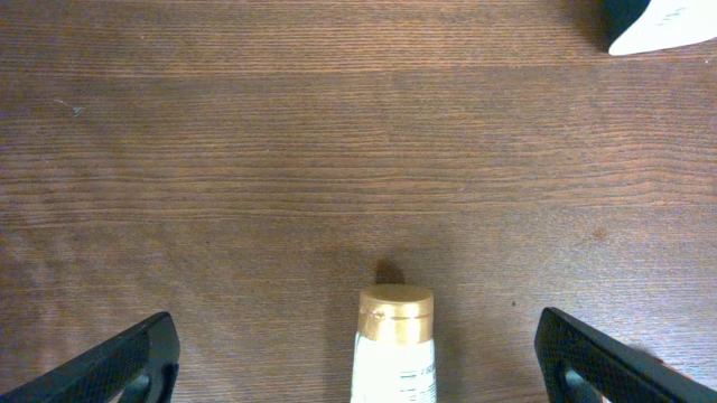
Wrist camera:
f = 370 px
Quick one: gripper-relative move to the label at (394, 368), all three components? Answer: Head 0.8 inches right, 4.4 inches down and 3.1 inches forward.
